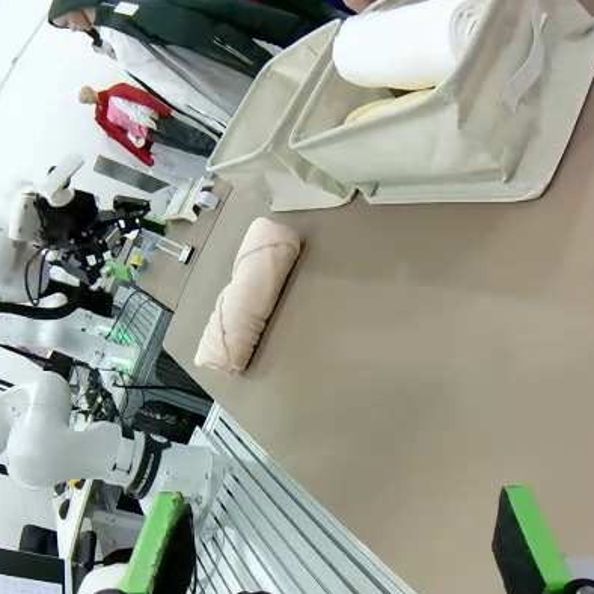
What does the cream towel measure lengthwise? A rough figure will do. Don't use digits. Twenty-one centimetres
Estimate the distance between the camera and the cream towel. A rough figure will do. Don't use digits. Sixty-nine centimetres
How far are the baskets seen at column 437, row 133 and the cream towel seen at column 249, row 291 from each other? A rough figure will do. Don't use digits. Thirty-eight centimetres
